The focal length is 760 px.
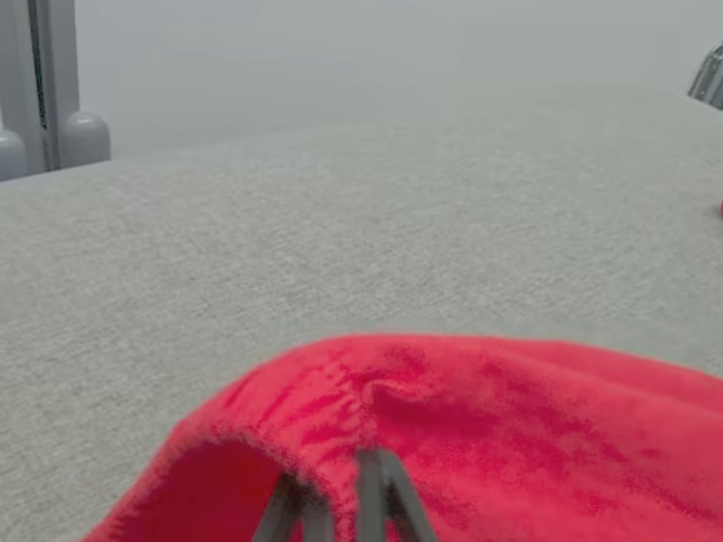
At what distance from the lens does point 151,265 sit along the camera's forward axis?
0.976 feet

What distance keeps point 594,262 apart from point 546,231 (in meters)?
0.029

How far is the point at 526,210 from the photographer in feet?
1.266

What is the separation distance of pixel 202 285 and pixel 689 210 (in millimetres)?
276

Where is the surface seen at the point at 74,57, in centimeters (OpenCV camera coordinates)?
(-22.4, -16.4, 63.0)

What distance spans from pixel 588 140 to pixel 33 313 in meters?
0.348

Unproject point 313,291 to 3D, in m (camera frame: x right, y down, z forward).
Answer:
(-0.018, 0.009, 0.298)

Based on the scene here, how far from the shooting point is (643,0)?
102.4 centimetres

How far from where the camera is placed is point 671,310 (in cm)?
33.3

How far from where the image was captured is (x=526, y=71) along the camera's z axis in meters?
0.964

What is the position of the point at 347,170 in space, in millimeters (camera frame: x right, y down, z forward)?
(-7, -49, 400)

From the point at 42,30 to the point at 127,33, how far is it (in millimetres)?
67

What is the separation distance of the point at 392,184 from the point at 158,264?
136mm

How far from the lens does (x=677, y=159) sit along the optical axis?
0.486m

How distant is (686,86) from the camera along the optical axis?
1.216 m

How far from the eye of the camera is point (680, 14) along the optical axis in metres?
1.091

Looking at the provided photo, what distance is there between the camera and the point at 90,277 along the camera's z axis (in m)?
0.285
